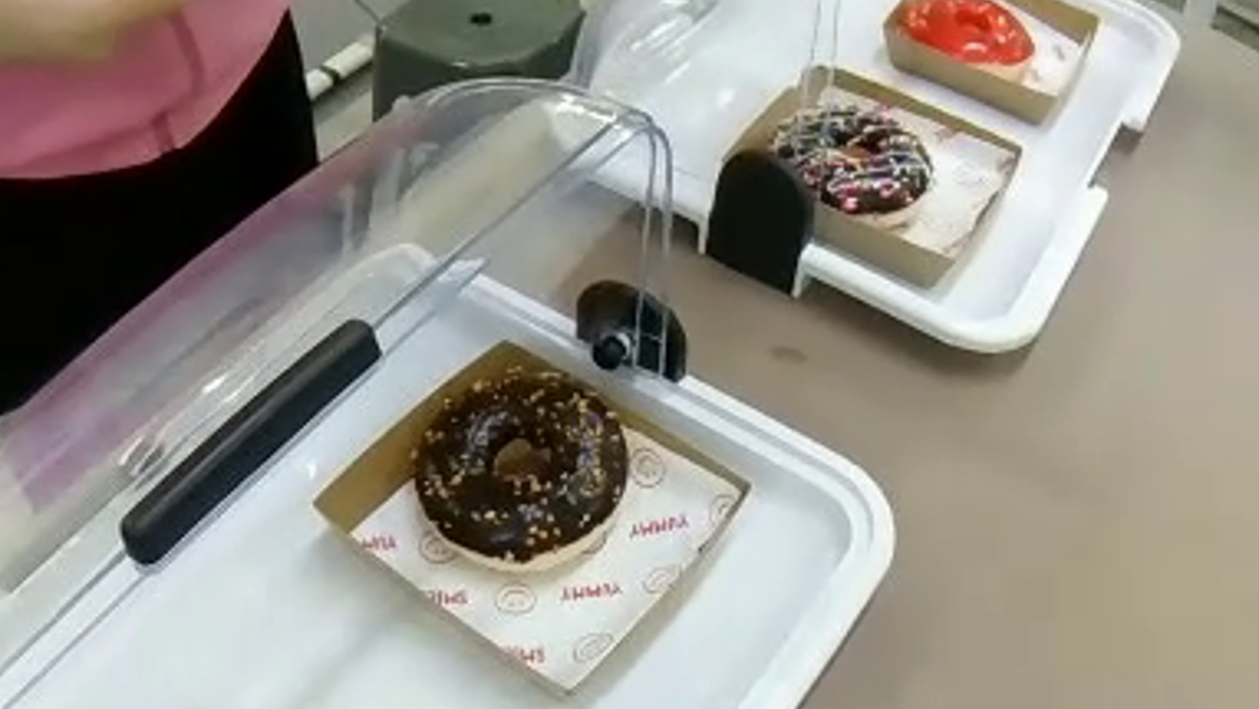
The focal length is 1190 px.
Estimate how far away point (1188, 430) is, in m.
0.554
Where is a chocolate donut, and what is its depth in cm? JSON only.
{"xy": [519, 466], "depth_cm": 51.5}
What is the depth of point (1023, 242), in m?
0.625
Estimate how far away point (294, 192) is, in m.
0.408
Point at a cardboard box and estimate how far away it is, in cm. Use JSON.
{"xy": [555, 624], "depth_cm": 50.1}
